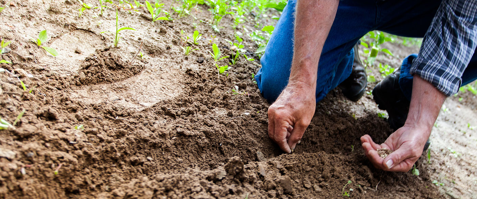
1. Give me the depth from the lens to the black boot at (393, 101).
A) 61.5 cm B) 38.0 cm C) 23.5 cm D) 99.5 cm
D
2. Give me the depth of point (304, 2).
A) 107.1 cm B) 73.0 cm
B
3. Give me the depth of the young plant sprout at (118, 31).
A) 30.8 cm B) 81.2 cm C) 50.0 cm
B
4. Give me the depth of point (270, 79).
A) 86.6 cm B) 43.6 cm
A
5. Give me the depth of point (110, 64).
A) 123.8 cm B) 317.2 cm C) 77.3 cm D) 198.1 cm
C
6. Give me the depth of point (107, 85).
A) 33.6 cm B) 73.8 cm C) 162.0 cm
B
